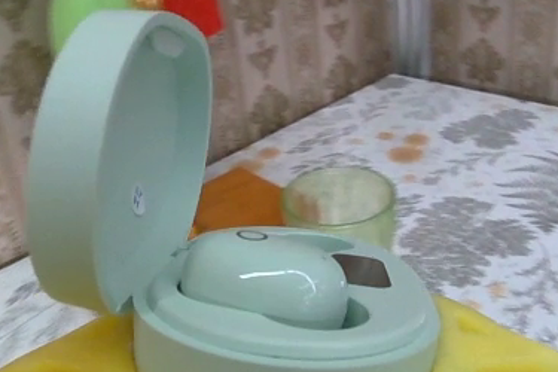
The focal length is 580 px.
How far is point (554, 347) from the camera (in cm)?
38.7
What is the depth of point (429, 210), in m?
0.55
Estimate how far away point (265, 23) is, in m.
0.72
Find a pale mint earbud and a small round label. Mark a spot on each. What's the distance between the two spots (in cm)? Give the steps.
Pale mint earbud: at (281, 279), depth ~ 6.7 cm
Small round label: at (136, 192), depth ~ 8.3 cm
Difference across the image ~ 2.2 cm
Depth difference = 8.3 - 6.7 = 1.6 cm
Straight-line distance = sqrt(difference across the image**2 + depth difference**2) = sqrt(2.2**2 + 1.6**2) = 2.7 cm
